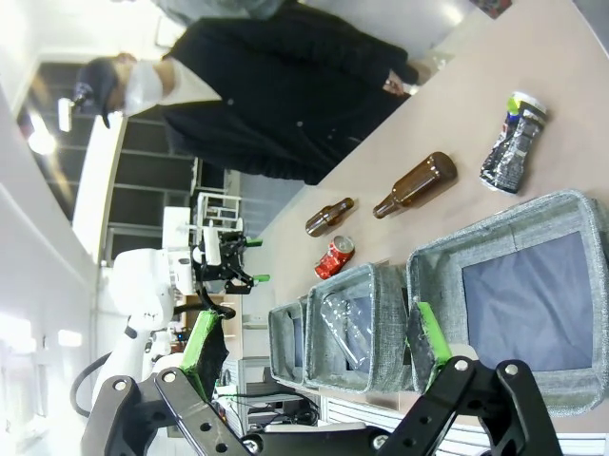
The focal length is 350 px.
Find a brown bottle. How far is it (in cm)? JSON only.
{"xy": [436, 170], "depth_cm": 50.0}
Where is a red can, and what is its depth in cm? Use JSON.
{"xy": [341, 249], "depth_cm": 78.5}
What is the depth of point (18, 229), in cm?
218.6
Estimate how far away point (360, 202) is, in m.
0.782
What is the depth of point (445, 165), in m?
0.501
